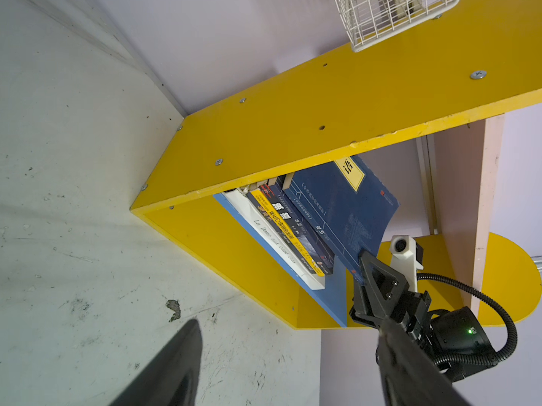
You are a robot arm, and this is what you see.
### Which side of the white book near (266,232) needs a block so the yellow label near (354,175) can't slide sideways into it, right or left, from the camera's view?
right

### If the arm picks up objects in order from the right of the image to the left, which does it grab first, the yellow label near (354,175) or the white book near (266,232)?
the yellow label

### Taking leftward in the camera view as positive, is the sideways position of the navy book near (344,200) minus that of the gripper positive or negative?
negative

